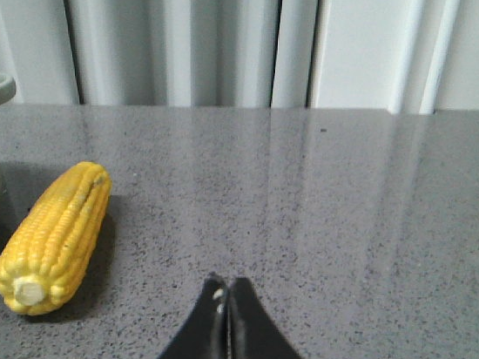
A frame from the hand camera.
The Euclidean distance from the gripper fingertips to the corn is 15.8 cm.
